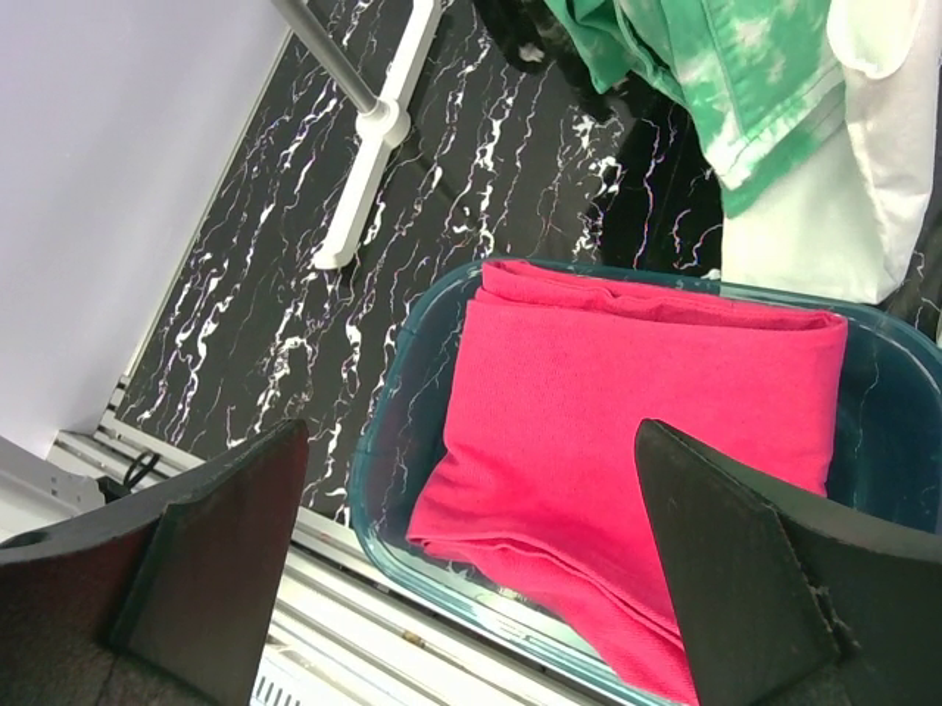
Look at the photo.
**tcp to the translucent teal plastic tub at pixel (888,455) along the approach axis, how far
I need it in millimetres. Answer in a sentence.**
I'd say 105 mm.

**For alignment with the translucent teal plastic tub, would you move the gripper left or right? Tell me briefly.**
From what I can see, right.

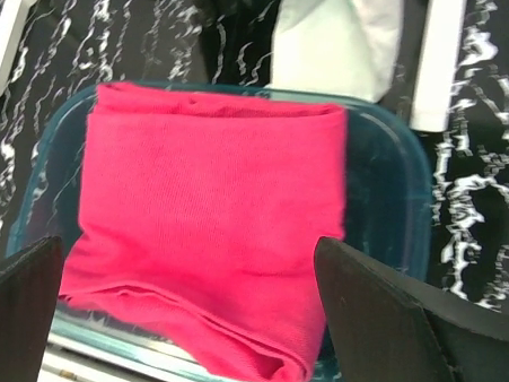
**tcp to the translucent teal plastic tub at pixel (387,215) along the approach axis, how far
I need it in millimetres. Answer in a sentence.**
I'd say 162 mm.

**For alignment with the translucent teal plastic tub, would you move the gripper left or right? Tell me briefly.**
From what I can see, right.

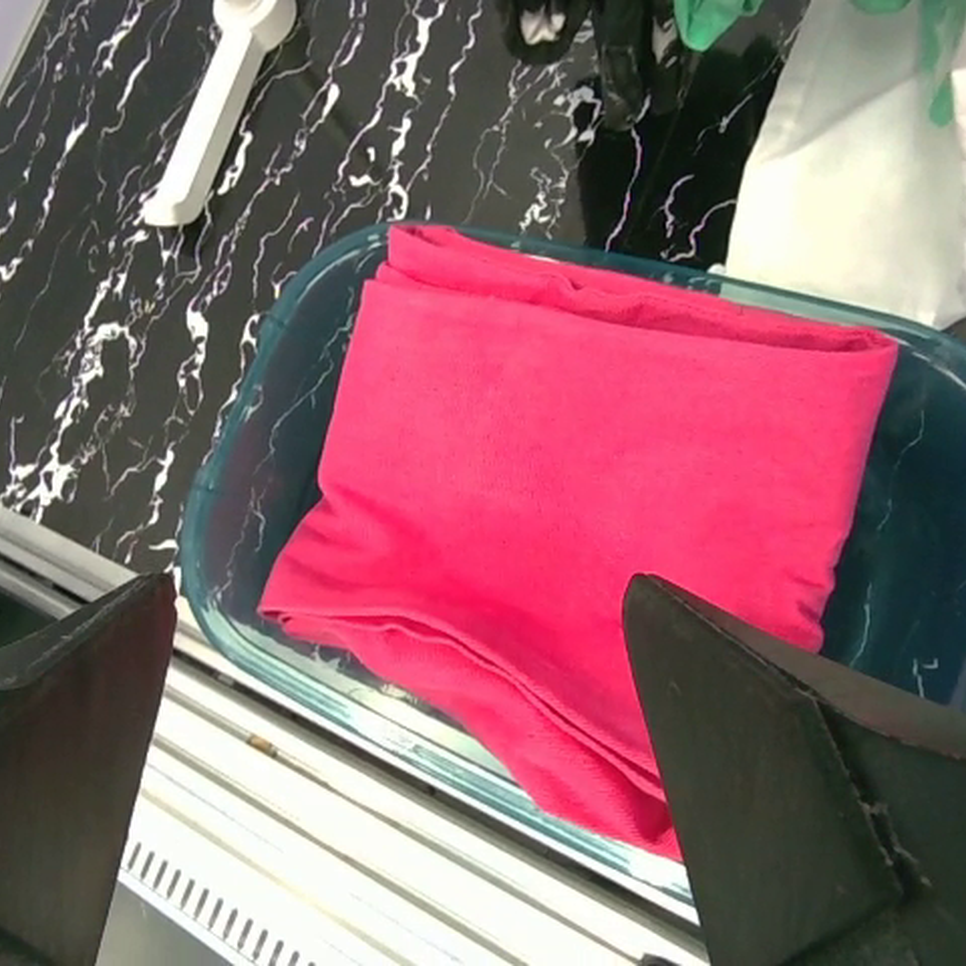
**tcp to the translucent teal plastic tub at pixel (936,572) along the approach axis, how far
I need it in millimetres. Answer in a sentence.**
I'd say 115 mm.

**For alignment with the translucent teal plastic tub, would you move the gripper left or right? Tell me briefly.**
From what I can see, right.

